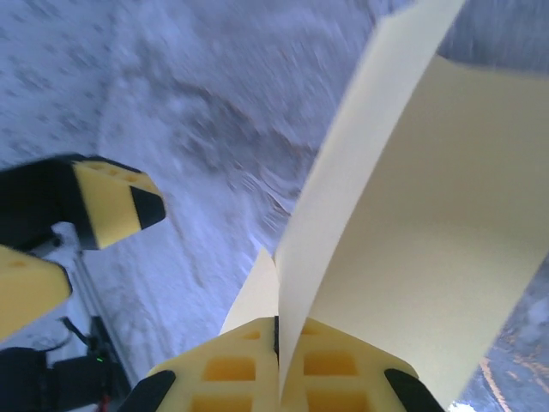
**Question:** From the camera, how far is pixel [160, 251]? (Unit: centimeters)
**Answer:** 35.4 cm.

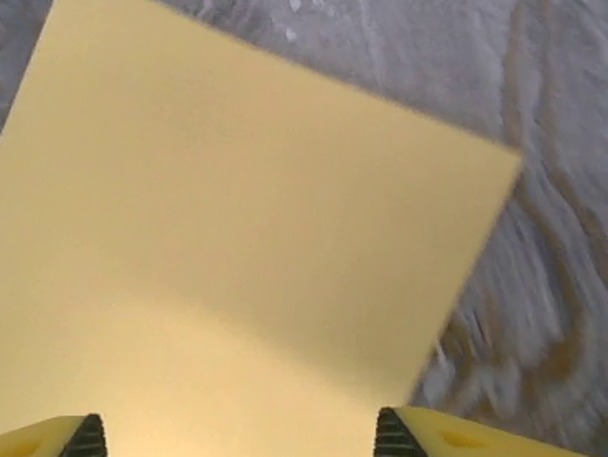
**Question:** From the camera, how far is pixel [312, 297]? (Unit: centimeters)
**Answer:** 13.3 cm.

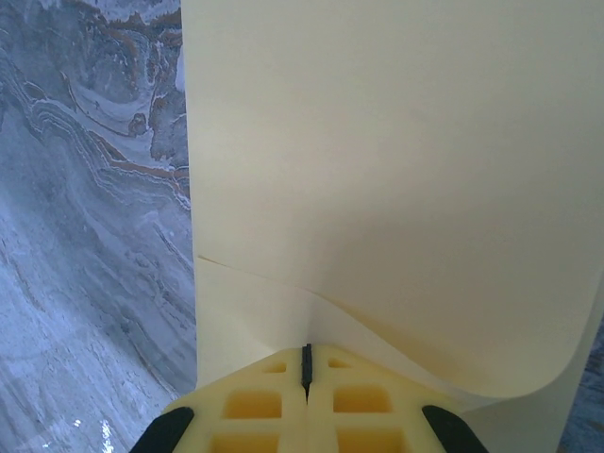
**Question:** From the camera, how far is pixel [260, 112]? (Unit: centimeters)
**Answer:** 8.9 cm.

